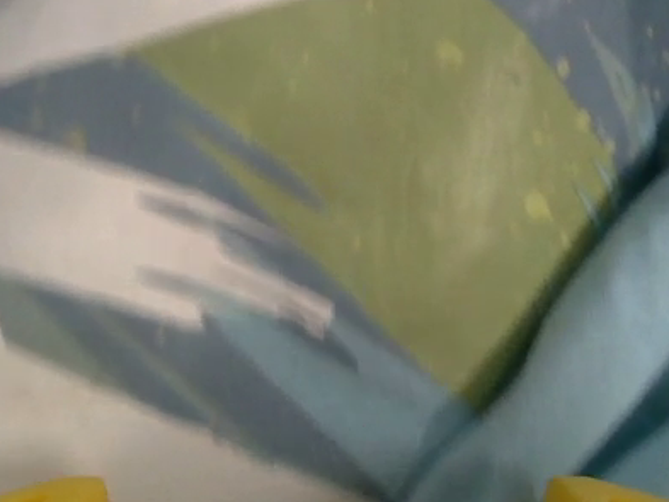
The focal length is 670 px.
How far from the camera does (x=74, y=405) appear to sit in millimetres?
93

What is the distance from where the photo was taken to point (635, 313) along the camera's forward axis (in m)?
0.103

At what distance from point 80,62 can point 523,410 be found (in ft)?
0.270

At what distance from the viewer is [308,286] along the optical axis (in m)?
0.098

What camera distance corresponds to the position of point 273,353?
96mm

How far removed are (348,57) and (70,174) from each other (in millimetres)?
43

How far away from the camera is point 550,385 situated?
3.93 inches

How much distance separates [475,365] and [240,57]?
0.188 feet

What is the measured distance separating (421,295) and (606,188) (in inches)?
1.49

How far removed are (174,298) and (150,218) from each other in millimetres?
12

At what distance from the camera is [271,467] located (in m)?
0.095

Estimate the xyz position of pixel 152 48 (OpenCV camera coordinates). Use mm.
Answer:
(-26, -29, 95)

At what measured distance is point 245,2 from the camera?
0.096 meters

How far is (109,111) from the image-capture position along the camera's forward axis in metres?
0.095

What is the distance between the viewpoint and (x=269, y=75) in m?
0.097

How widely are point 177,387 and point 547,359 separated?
0.181 feet

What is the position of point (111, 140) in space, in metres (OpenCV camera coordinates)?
(-0.032, -0.016, 0.095)

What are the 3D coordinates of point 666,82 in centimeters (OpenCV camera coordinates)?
(5.9, -3.0, 12.1)
